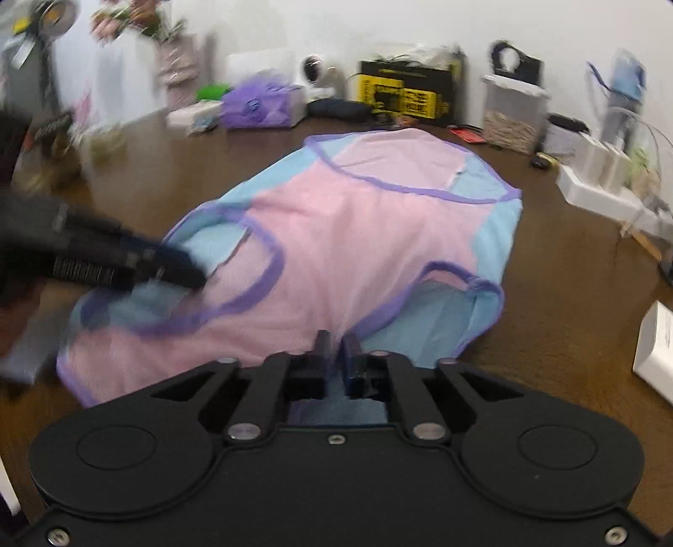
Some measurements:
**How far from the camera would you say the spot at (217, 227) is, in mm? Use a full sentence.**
The distance from the camera to the spot at (217, 227) comes out to 261 mm.

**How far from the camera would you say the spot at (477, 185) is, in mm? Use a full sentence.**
The distance from the camera to the spot at (477, 185) comes out to 326 mm.

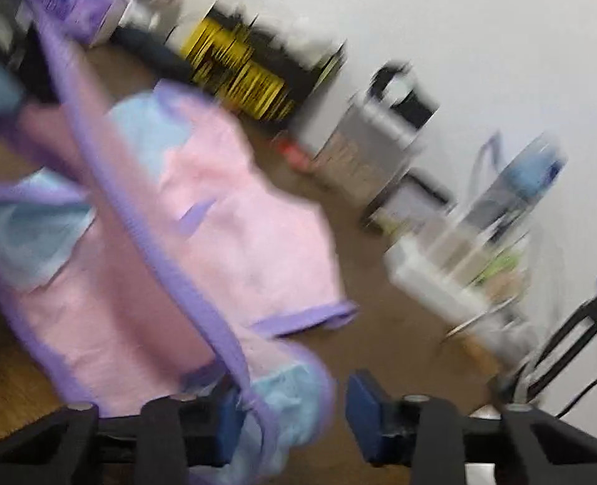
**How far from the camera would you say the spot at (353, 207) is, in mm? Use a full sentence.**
The distance from the camera to the spot at (353, 207) comes out to 587 mm.

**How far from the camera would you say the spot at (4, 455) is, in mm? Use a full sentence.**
The distance from the camera to the spot at (4, 455) comes out to 62 mm.

